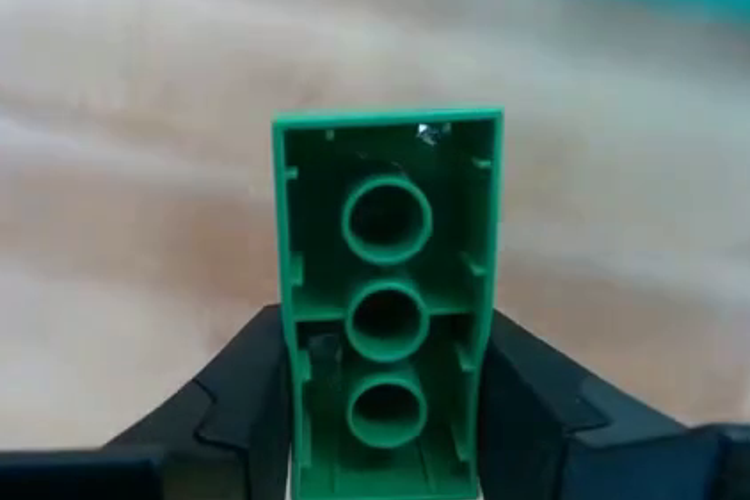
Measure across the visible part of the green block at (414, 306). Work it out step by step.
True size ≈ 3.1 cm
Edge pixels: (283, 306), (491, 306)
Size in pixels = 491 − 283 = 208 px
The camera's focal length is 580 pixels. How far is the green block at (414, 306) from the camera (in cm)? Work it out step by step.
Depth = focal length × true size / size in pixels = 580 × 3.1 / 208 = 8.6 cm
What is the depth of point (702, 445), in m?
0.039
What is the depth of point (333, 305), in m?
0.094
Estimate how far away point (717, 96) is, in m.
0.169
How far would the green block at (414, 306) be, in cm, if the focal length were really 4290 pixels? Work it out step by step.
Depth = focal length × true size / size in pixels = 4290 × 3.1 / 208 = 63.9 cm
